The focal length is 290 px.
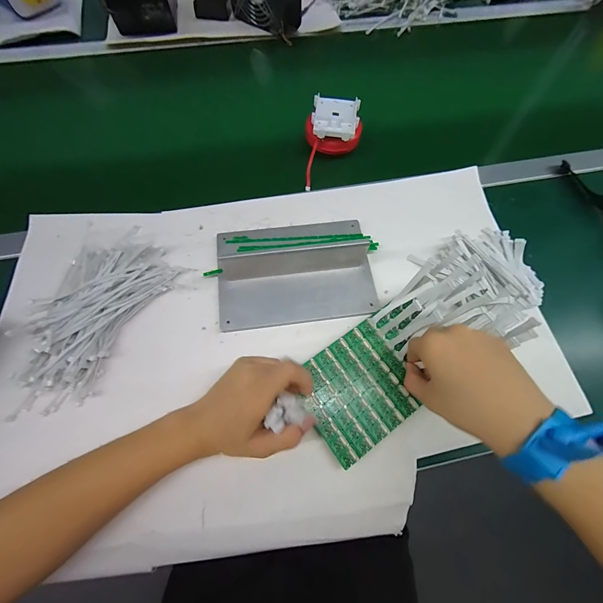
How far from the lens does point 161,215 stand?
16.05 inches

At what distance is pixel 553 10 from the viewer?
712mm

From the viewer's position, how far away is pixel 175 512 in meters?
0.280

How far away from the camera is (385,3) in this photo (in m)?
0.638

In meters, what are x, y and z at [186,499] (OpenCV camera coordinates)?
(-0.113, 0.194, 0.282)

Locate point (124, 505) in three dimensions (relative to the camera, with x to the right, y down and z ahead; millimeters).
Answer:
(-163, 188, 267)

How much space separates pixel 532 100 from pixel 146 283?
3.956ft

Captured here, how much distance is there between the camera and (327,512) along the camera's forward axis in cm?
31.9

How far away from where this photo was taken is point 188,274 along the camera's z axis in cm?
37.2

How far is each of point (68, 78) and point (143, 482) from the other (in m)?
0.887

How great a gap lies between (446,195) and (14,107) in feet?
2.868

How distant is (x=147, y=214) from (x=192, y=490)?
347 mm

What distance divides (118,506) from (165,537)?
0.058 metres

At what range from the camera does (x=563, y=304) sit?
19.33 inches

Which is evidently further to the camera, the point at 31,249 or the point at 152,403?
the point at 31,249

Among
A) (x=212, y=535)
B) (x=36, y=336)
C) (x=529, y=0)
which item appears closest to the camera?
(x=212, y=535)

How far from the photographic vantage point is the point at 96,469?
25.9 cm

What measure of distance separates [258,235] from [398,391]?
0.874 feet

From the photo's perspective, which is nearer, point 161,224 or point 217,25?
point 161,224

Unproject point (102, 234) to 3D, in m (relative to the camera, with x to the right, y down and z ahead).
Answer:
(-0.265, -0.089, 0.384)

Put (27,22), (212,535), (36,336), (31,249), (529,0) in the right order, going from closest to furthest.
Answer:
1. (212,535)
2. (36,336)
3. (31,249)
4. (27,22)
5. (529,0)

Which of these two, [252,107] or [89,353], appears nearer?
[89,353]

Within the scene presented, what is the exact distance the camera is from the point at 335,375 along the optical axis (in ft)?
1.066
